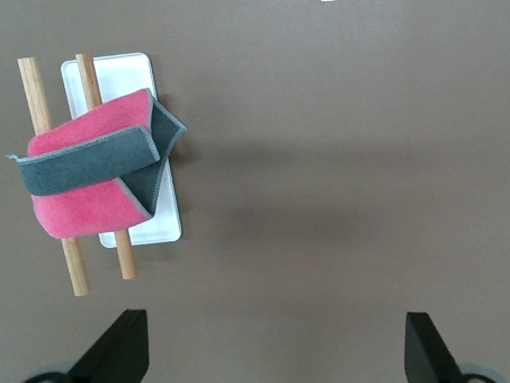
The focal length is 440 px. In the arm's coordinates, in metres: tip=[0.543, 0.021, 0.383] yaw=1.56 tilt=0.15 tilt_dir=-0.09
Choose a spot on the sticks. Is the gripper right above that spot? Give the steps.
Sticks: at (74, 267)
Where the gripper would land: (301, 129)
Error right in the image: about -0.227 m
Error up in the image: about -0.110 m
Image right, in the arm's axes = (cos(yaw), sin(yaw)) = (cos(1.56), sin(1.56)) = (0.011, 1.000)
Image up, in the arm's axes = (-sin(yaw), cos(yaw)) = (-1.000, 0.011)
Move = error right * image right + error up * image up = -0.227 * (0.011, 1.000) + (-0.110) * (-1.000, 0.011) = (0.108, -0.228) m
Goal = tip + move = (0.543, 0.021) + (0.108, -0.228) = (0.651, -0.207) m
Distance to move = sqrt(0.108^2 + (-0.228)^2) = 0.252 m
Lined up (within 0.02 m)? 0.252 >= 0.02, so no
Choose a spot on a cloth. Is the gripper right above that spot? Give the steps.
Cloth: at (89, 172)
Where the gripper would land: (301, 129)
Error right in the image: about -0.201 m
Error up in the image: about -0.013 m
Image right, in the arm's axes = (cos(yaw), sin(yaw)) = (cos(1.56), sin(1.56)) = (0.011, 1.000)
Image up, in the arm's axes = (-sin(yaw), cos(yaw)) = (-1.000, 0.011)
Move = error right * image right + error up * image up = -0.201 * (0.011, 1.000) + (-0.013) * (-1.000, 0.011) = (0.011, -0.201) m
Goal = tip + move = (0.543, 0.021) + (0.011, -0.201) = (0.554, -0.180) m
Distance to move = sqrt(0.011^2 + (-0.201)^2) = 0.201 m
Lined up (within 0.02 m)? 0.201 >= 0.02, so no
